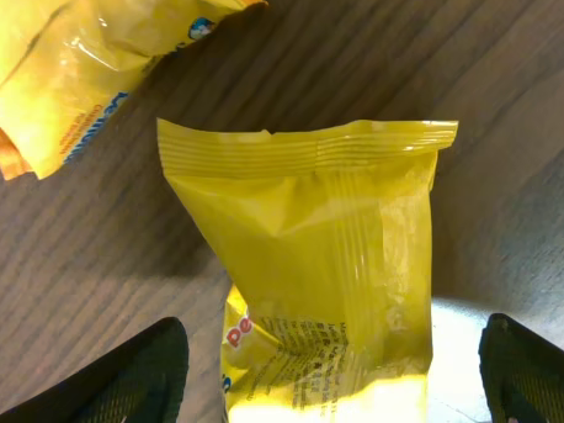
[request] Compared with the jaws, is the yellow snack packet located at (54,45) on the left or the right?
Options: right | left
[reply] left
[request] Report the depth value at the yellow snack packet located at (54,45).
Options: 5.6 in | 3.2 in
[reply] 3.2 in
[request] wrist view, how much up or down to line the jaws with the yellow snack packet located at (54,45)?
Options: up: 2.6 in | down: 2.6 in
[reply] up: 2.6 in
